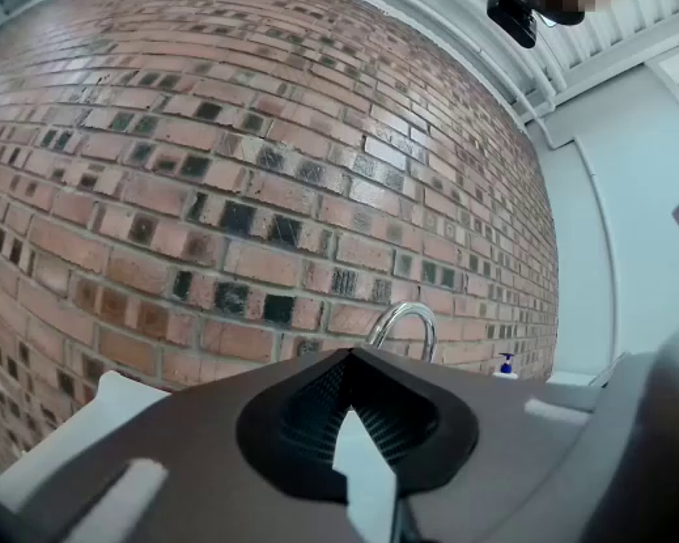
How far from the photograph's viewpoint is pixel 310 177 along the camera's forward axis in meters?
0.330

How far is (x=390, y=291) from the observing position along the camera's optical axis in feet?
1.240

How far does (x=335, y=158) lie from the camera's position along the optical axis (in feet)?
1.146

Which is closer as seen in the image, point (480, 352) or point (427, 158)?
point (427, 158)

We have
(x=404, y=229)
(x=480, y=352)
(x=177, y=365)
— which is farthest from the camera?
(x=480, y=352)

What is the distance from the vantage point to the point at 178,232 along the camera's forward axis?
248mm

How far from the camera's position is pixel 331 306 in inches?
13.09

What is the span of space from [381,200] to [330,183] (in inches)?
4.39

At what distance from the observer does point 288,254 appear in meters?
0.310

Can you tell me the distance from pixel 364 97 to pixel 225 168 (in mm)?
382

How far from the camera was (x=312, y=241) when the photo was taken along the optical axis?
0.325 m

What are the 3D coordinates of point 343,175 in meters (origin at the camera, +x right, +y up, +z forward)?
(0.007, 0.184, 0.354)

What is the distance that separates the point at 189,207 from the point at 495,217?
0.837 m

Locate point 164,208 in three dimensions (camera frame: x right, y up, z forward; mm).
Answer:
(-273, 93, 239)

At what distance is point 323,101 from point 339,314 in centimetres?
44.9

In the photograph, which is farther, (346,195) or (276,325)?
(346,195)

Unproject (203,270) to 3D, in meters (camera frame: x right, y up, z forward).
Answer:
(-0.202, 0.000, 0.261)

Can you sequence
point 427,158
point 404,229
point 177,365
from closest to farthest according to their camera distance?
1. point 177,365
2. point 404,229
3. point 427,158

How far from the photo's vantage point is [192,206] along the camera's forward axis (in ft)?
0.842

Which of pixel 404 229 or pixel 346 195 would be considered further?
pixel 404 229

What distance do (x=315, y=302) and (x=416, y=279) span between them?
22.1 cm

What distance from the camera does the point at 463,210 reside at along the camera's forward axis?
48.7 centimetres

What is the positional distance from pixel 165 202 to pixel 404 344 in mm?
502
